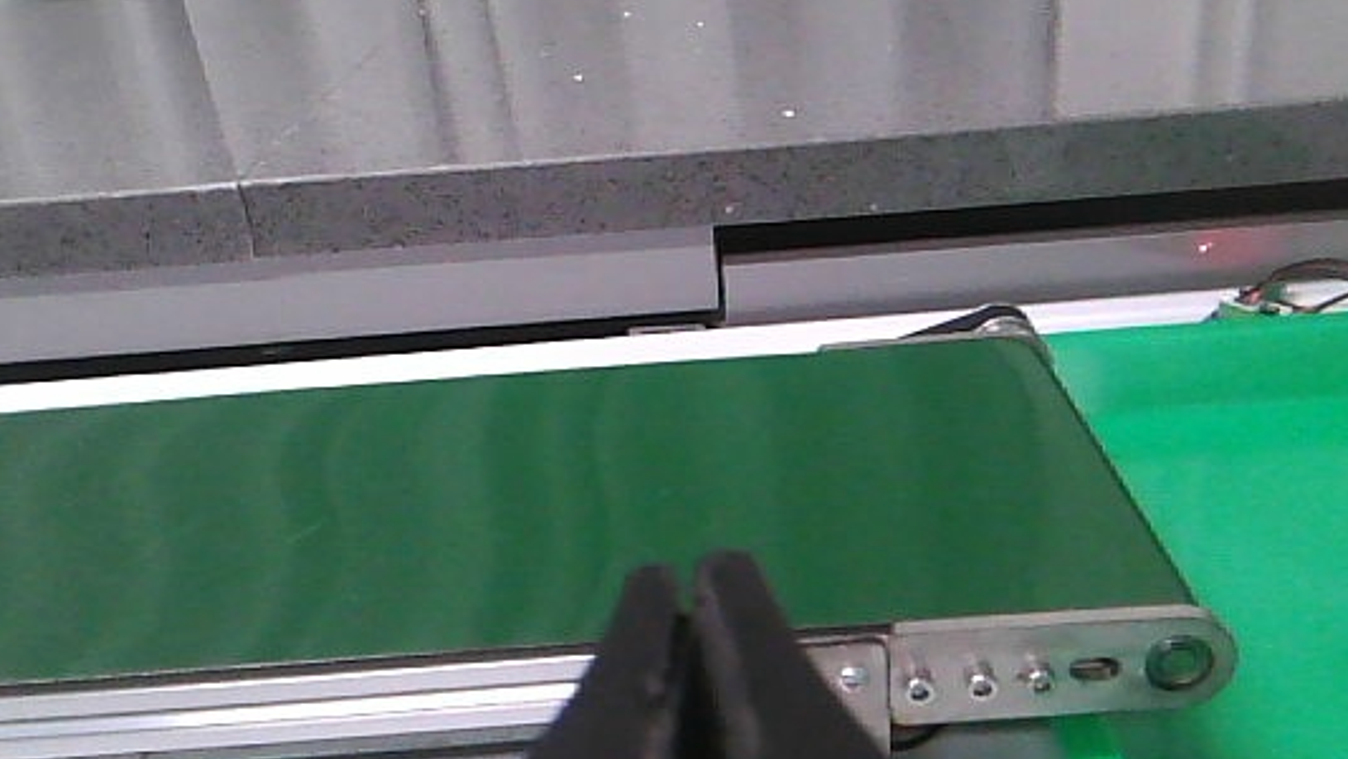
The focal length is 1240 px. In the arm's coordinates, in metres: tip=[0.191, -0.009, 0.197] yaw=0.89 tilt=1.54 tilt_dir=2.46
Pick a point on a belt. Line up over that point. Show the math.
Belt: at (509, 484)
Where the gripper would land: below the image
Gap right in the image ≈ -0.061 m
Gap up in the image ≈ 0.228 m
Image right, in the arm's axes = (cos(yaw), sin(yaw)) = (cos(0.89), sin(0.89)) = (0.629, 0.777)
Image up, in the arm's axes = (-sin(yaw), cos(yaw)) = (-0.777, 0.629)
Move = gap right · image right + gap up · image up = -0.061 · (0.629, 0.777) + 0.228 · (-0.777, 0.629) = (-0.216, 0.096) m
Target = tip + move = (0.191, -0.009) + (-0.216, 0.096) = (-0.025, 0.087) m
Length of the move = √((-0.216)² + 0.096²) = 0.236 m
Lined up to begin with (within 0.02 m)? 0.236 ≥ 0.02, so no
